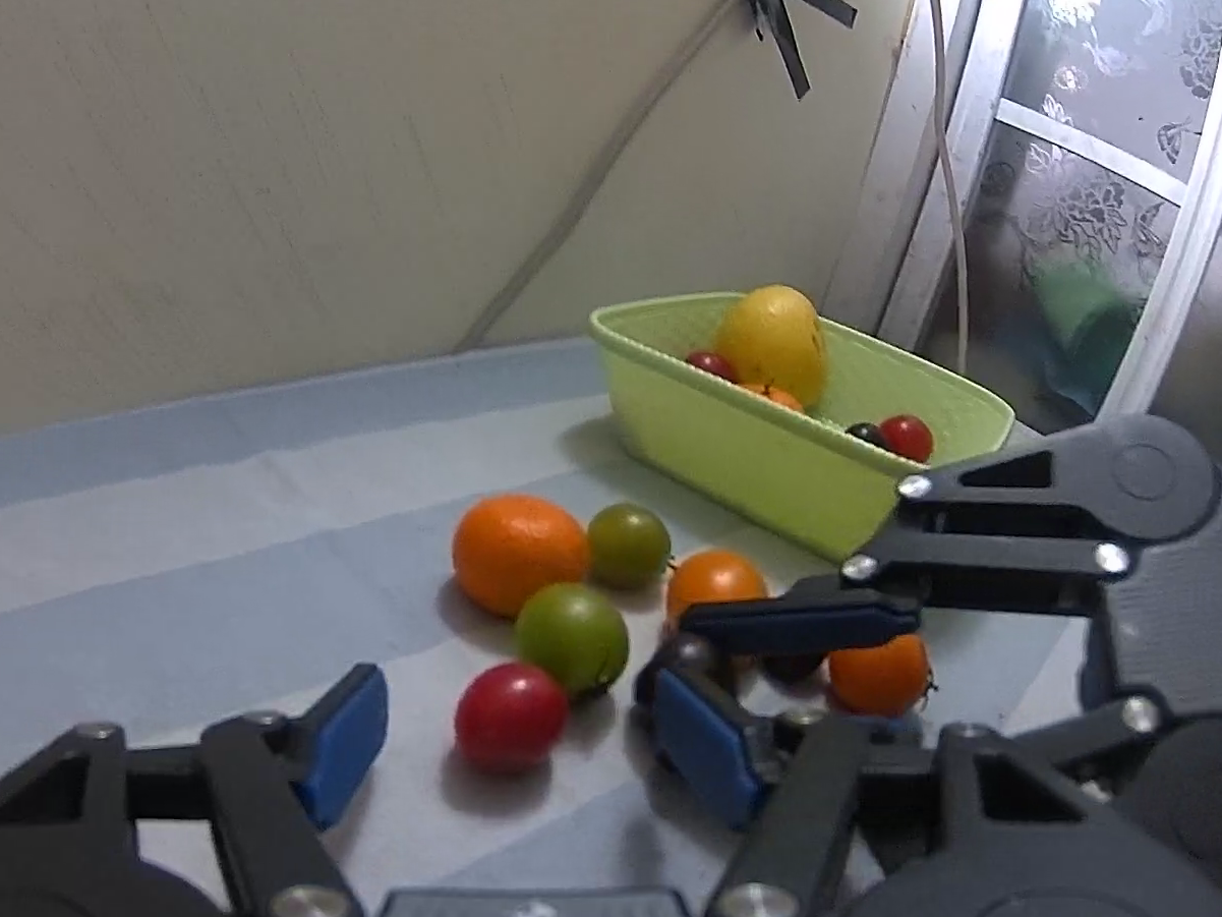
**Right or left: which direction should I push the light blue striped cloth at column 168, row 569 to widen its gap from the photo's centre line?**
left

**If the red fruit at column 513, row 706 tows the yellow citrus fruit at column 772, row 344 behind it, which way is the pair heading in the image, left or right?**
left

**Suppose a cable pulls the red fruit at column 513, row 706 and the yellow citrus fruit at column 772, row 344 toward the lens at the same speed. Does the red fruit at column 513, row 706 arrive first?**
yes

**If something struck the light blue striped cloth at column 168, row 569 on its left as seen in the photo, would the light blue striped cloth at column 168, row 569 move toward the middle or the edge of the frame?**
the middle

